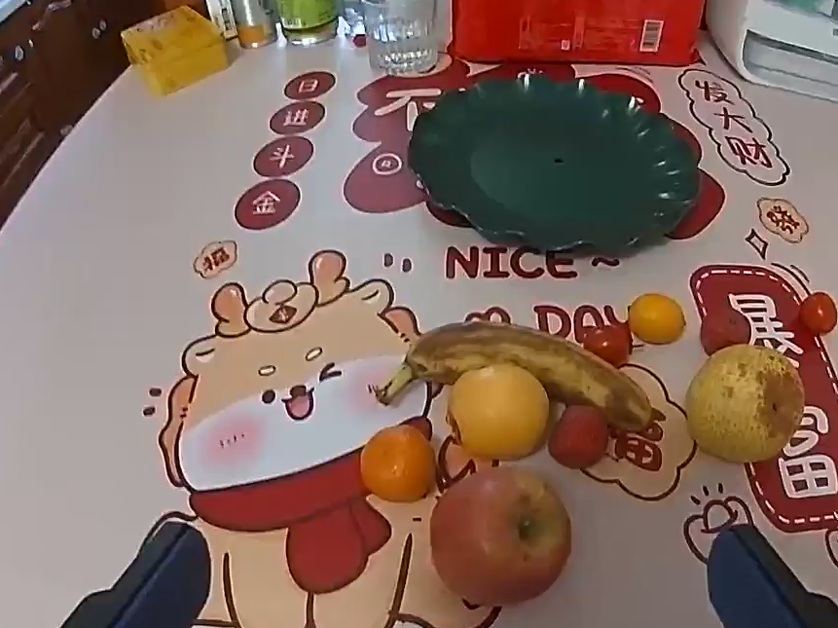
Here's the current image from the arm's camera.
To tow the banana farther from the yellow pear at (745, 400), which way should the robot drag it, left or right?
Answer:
Left
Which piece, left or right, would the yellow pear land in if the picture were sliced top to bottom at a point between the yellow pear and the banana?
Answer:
Right
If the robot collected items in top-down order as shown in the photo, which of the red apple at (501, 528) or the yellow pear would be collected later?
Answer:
The red apple
